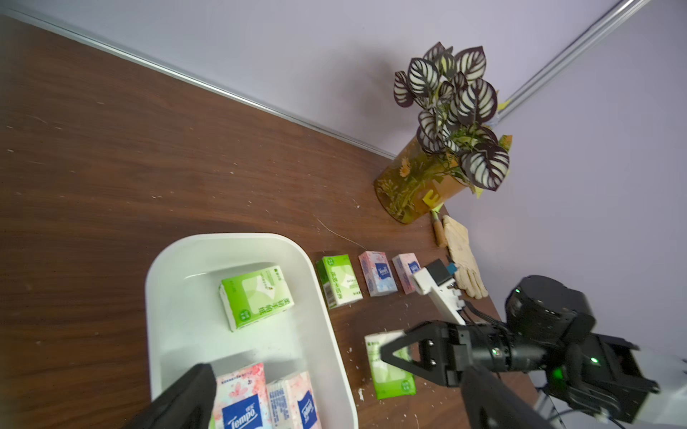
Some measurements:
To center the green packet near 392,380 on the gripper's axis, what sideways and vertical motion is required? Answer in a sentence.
The in-plane displacement from the gripper axis to the green packet near 392,380 amounts to 63mm right and 214mm down.
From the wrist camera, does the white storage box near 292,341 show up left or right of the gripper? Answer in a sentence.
Relative to my fingers, the white storage box is on my left.
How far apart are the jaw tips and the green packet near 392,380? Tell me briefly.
Distance from the fingertips to the green packet near 392,380: 261mm.
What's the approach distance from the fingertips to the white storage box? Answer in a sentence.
For the fingertips to be even with the white storage box, the arm must advance 154mm.
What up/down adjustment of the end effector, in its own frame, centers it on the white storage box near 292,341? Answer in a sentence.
In the end effector's frame, the vertical correction needed to align with the white storage box near 292,341 is 168mm down.
